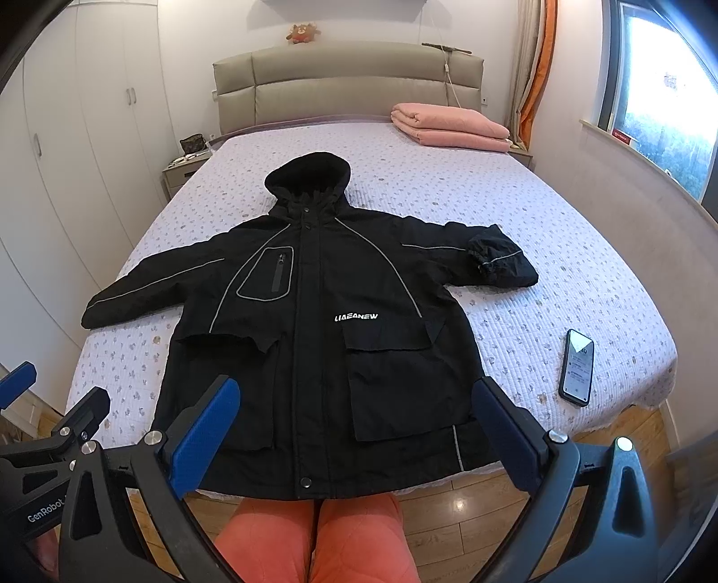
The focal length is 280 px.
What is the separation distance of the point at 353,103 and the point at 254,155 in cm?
81.2

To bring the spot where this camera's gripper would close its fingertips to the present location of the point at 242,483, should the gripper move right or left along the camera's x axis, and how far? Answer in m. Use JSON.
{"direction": "left", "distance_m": 0.160}

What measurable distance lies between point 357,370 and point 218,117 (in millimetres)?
2220

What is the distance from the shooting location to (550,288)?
0.56 meters

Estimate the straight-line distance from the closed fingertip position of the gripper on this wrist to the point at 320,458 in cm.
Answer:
27.3

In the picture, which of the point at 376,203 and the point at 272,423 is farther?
the point at 376,203

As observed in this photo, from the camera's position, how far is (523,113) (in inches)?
60.39

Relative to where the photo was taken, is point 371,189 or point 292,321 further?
point 371,189

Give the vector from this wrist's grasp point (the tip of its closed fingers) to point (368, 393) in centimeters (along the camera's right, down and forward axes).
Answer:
(1.6, 9.9, 25.2)

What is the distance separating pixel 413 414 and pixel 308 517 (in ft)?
0.78

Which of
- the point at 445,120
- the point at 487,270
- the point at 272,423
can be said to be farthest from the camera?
the point at 445,120

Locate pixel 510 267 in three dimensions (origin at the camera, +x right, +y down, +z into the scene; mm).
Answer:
(329, -68, 521)

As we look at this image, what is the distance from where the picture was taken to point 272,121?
1.51 m

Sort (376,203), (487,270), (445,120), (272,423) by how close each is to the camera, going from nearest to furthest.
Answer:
(272,423) → (487,270) → (376,203) → (445,120)

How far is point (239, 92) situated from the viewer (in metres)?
1.34

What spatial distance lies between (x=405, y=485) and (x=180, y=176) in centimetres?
221.6

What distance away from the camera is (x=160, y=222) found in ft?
2.57

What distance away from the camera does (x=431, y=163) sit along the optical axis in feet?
3.46

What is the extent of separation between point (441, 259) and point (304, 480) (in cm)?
49.0

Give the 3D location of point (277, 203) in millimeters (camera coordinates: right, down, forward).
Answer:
(-229, -278, 744)

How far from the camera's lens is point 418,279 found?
0.54 meters

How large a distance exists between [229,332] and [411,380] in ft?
1.04

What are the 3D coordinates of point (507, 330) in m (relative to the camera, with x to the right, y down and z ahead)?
(0.295, 0.061, 0.479)

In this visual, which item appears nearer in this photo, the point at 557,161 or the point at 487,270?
the point at 487,270

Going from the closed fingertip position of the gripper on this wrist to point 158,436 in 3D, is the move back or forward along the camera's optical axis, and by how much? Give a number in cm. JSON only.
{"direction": "back", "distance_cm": 6.2}

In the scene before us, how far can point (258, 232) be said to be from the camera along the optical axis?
65.9 centimetres

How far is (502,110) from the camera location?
65.55 inches
